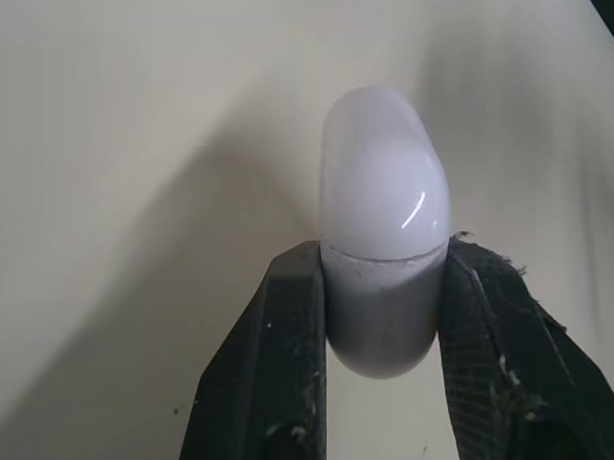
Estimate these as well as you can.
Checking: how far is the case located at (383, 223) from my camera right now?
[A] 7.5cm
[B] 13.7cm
[A] 7.5cm

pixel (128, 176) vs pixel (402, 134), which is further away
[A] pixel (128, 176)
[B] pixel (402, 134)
[A] pixel (128, 176)

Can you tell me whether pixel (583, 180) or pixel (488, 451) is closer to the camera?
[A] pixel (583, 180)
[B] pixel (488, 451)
[B] pixel (488, 451)

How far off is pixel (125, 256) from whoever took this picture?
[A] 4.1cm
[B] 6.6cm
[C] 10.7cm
[C] 10.7cm

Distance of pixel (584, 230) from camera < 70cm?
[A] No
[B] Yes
[B] Yes

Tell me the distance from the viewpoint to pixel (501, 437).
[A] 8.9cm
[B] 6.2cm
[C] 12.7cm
[B] 6.2cm

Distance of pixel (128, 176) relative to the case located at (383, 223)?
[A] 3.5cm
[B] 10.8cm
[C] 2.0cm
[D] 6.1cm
[D] 6.1cm

